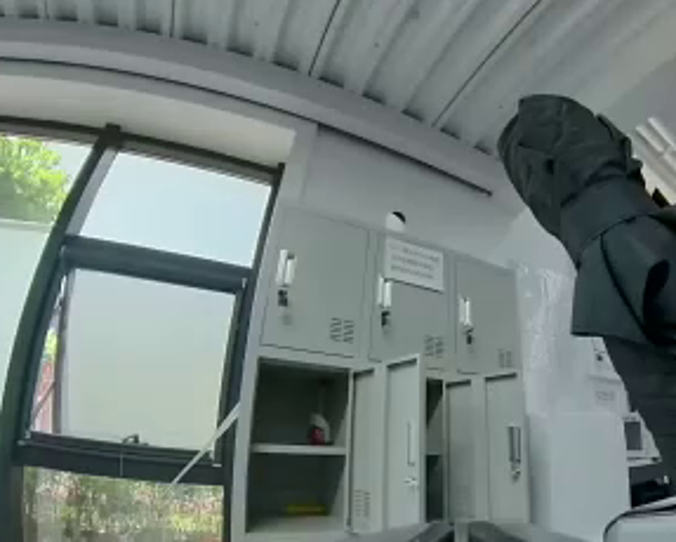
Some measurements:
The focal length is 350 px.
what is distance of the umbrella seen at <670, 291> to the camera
About 4.0 inches.
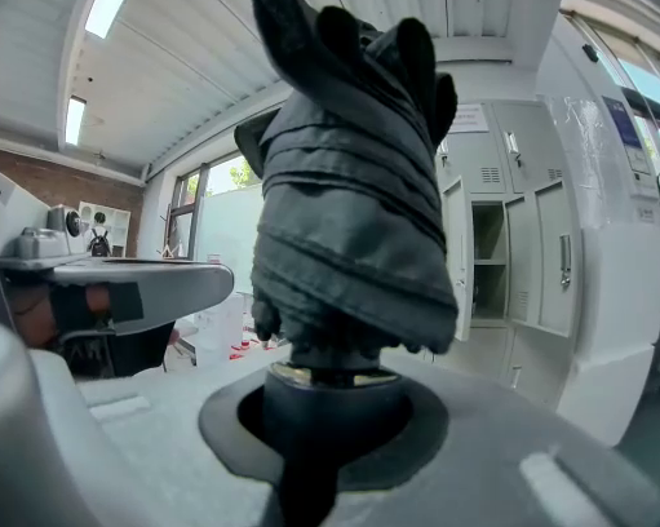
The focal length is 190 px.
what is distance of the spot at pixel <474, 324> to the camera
About 23.7 inches.
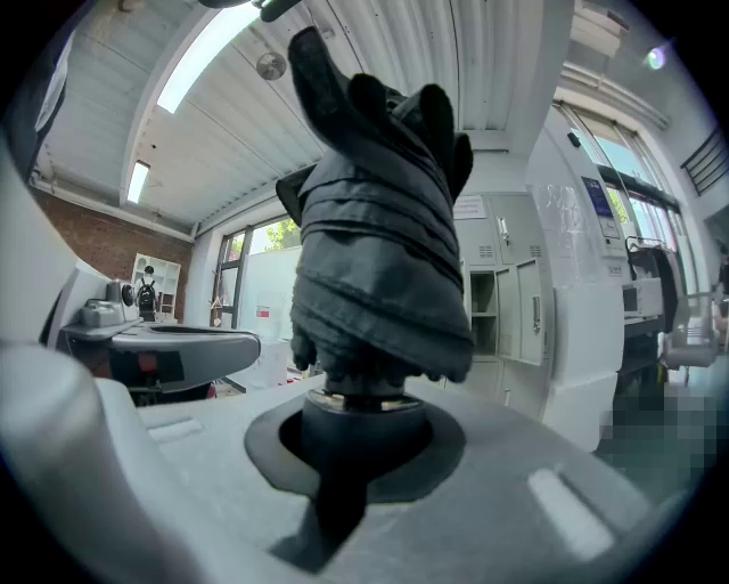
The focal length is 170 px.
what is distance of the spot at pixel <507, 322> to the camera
About 26.0 inches.
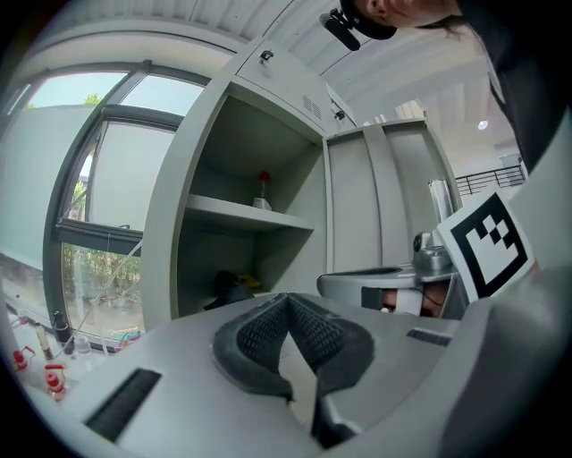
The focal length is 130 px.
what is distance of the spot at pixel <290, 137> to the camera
About 12.3 inches.
